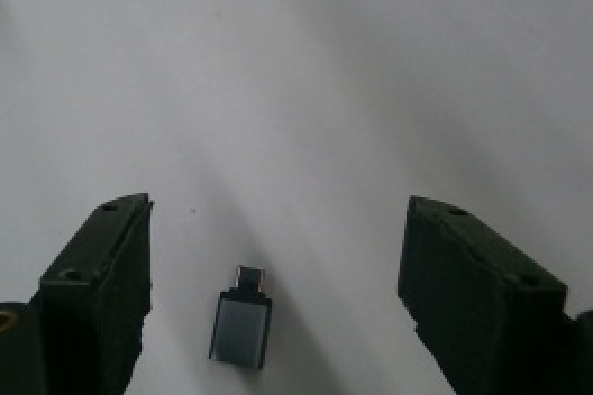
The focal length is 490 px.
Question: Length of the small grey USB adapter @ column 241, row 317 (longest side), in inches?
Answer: 1.0

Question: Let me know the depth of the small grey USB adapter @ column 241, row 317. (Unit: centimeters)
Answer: 12.9

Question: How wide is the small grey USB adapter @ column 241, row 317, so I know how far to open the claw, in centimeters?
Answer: 1.4

